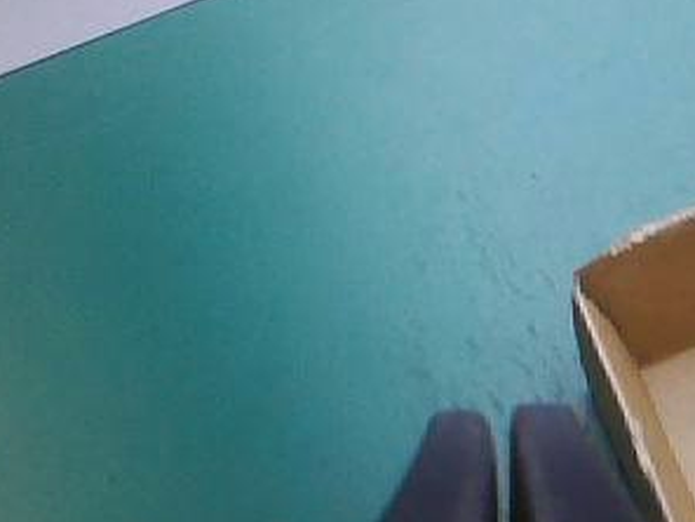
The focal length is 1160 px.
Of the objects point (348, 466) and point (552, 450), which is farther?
point (348, 466)

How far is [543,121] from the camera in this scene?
0.52m

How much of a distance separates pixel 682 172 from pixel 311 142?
0.554 feet

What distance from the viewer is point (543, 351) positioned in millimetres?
475

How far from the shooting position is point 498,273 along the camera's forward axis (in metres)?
0.49

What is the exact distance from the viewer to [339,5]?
1.854 ft

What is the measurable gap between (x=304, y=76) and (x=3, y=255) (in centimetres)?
15.5

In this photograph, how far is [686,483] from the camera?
440 mm

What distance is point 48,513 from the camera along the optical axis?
48.8cm

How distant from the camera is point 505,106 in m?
0.52

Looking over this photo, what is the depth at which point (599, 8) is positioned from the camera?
53.7 centimetres

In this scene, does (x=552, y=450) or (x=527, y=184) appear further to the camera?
(x=527, y=184)

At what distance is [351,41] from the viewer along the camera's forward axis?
555 mm

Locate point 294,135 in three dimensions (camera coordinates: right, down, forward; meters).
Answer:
(-0.024, -0.058, 0.540)

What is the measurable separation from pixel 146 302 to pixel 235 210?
2.17 inches

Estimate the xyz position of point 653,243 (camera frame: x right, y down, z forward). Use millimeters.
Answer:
(102, -6, 379)

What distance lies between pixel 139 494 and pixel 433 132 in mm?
197

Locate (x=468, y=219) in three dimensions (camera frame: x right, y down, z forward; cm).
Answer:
(5.3, -1.8, 50.5)

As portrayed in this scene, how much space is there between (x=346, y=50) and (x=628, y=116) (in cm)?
13.8

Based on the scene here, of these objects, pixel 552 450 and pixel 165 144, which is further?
pixel 165 144

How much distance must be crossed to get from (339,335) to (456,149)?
0.328 feet
